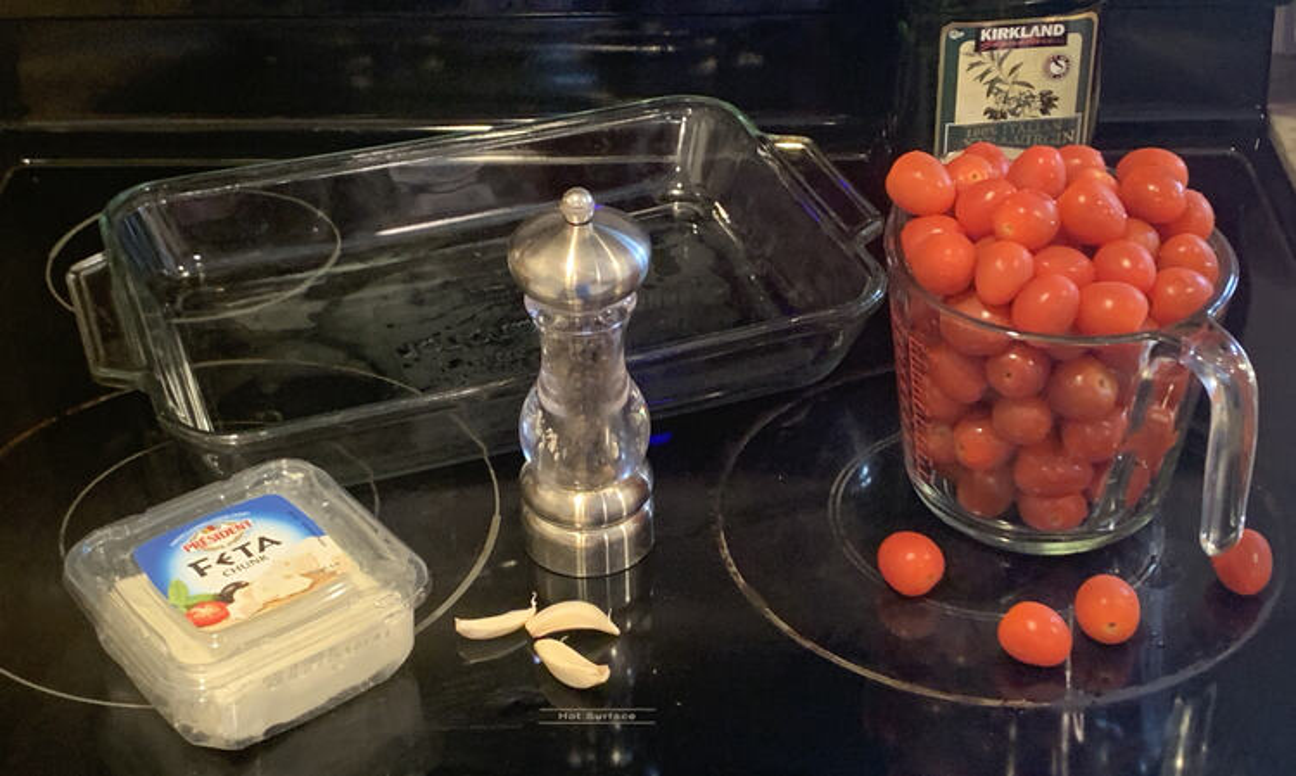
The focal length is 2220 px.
So which is further, the pepper mill at (584,389) or the glass baking dish at (434,291)?

the glass baking dish

Tell me the distance from the viewpoint to the glass measuring cup at (1070,451).

about 83.8 cm

What depth does the camera see the feta cheese container at (251,602) at?

about 79.0 cm

is the peeled garlic clove at (571,619) closer than 200 cm to the camera
(Y/N)

Y

Less than 190 cm between the lens and the cherry tomato at (1049,470)? (Y/N)

Y

For this image, determine the depth of pixel (491,54).

about 108.4 cm

Give me the range from the camera to pixel (374,59).

about 108.7 cm

